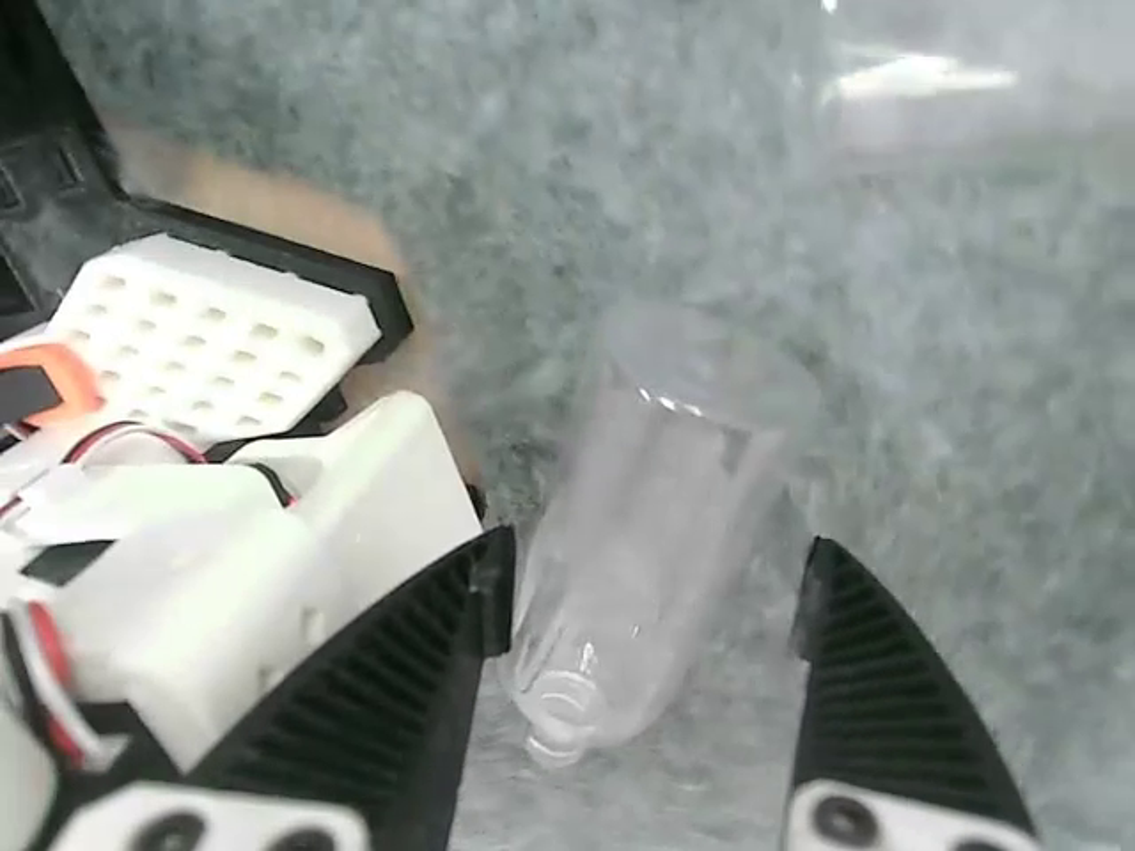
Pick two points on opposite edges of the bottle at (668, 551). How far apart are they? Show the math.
Real span ≈ 4.8 cm
Opposite edges: (543, 512), (738, 574)
Apparent span = √((738 - 543)² + (574 - 512)²) = 205 px
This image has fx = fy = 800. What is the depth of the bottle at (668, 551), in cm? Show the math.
Distance = focal length · real span / apparent span = 800 · 4.8 / 205 = 18.7 cm
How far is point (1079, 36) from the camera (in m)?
0.128
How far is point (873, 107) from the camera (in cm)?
13.8
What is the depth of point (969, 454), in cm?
16.5
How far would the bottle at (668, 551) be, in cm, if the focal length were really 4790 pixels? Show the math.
Distance = focal length · real span / apparent span = 4790 · 4.8 / 205 = 112.2 cm
